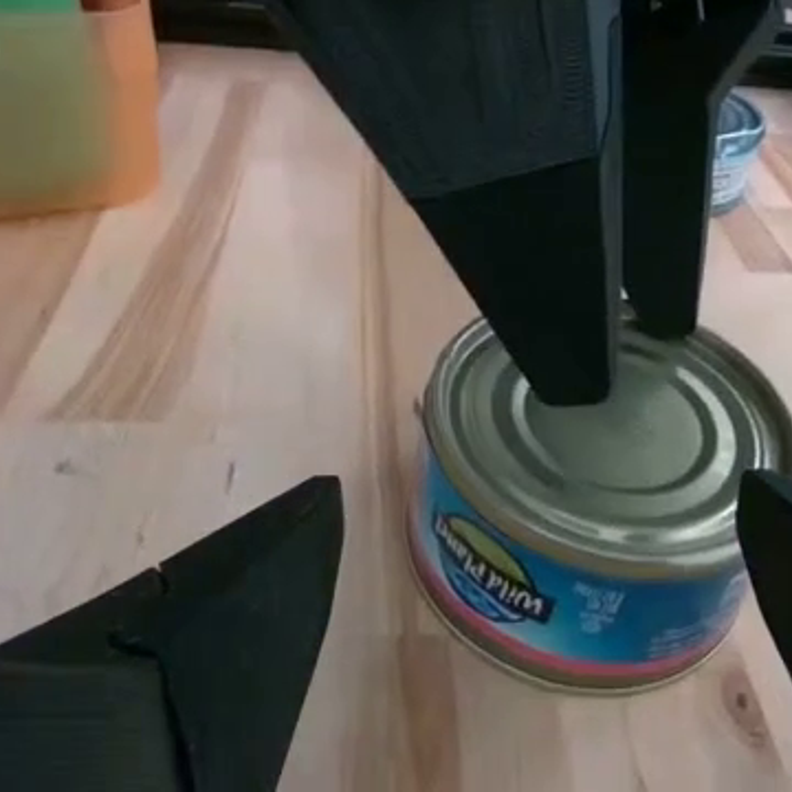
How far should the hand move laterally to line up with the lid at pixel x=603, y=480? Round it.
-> right: 0.01 metres
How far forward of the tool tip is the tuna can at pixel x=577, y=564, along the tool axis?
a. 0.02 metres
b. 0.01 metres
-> b
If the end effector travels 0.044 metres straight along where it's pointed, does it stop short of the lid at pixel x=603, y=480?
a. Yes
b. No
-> b
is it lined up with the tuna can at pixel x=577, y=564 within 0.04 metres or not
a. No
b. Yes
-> b
